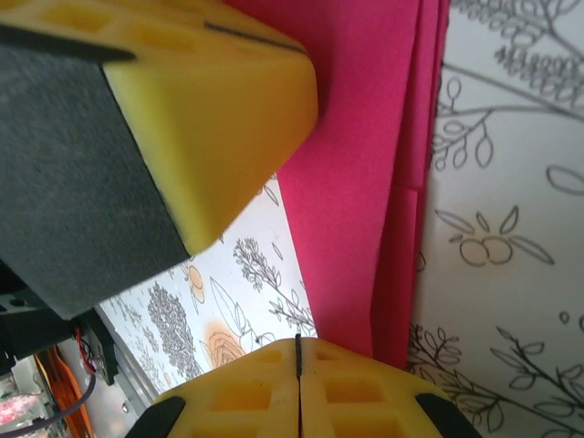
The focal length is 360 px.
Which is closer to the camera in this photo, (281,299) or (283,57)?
(283,57)

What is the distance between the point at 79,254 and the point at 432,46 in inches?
2.73

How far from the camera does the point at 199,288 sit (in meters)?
0.154

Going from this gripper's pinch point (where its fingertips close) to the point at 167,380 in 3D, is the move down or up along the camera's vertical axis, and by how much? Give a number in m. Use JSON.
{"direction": "down", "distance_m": 0.070}

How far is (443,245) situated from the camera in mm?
68

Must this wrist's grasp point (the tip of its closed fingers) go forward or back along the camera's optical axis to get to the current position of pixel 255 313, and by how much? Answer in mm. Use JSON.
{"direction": "forward", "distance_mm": 33}

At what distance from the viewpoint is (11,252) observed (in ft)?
0.192

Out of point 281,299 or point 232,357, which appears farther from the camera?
point 232,357

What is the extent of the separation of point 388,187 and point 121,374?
0.362 meters

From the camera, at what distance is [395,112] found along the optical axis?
0.066 metres

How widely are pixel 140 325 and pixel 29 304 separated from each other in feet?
0.580

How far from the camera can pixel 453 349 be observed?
0.073 metres

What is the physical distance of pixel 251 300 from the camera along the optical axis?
0.411 feet

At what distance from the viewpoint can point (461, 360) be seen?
72mm

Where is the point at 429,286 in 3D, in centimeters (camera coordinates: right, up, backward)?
(2.8, -1.4, -7.3)

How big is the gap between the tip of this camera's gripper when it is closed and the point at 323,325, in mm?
10

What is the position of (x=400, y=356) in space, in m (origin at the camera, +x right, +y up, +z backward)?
(0.024, -0.031, -0.081)

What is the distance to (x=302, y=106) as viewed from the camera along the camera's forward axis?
0.070 metres

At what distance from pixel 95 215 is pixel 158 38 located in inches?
1.23

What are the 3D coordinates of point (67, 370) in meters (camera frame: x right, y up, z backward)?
(-0.462, -0.309, -0.714)

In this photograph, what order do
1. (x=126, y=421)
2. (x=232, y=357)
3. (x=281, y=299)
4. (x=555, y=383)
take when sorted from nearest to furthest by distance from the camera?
(x=555, y=383)
(x=281, y=299)
(x=232, y=357)
(x=126, y=421)

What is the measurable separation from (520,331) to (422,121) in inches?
1.61

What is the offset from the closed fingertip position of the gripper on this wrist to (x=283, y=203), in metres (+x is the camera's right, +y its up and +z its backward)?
(-0.004, 0.039, -0.001)

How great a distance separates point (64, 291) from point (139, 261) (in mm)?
17

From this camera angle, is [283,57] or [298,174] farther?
[298,174]

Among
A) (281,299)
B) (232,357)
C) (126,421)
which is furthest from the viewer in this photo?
(126,421)

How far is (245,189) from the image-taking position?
6.6cm
